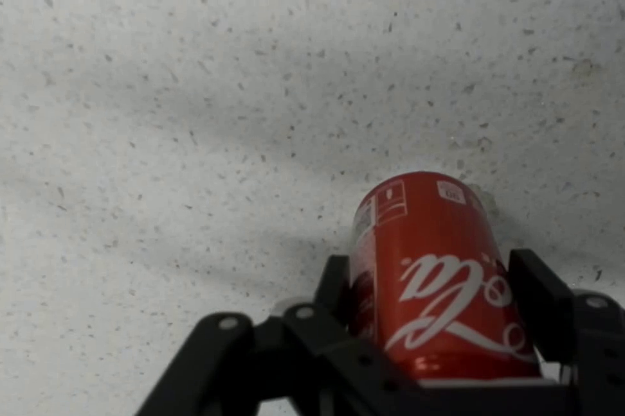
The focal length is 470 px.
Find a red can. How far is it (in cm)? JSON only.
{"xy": [436, 313], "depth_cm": 12.8}
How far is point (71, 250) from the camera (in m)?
0.230
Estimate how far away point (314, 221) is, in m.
0.212
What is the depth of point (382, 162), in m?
0.193
